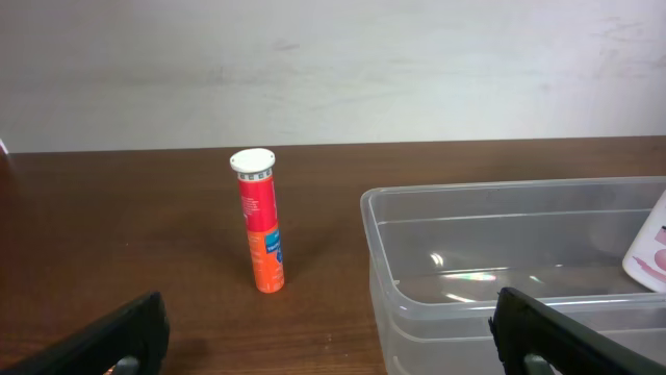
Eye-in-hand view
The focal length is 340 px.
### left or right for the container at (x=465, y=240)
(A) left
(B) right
B

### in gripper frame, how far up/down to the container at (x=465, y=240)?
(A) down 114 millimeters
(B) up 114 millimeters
A

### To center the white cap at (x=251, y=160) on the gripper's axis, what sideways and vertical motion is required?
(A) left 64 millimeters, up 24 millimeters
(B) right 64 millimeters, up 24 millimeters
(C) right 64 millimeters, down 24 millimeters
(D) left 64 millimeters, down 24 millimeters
D

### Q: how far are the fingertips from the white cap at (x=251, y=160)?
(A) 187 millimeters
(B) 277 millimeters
A

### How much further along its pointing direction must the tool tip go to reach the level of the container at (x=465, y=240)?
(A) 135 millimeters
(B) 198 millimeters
B

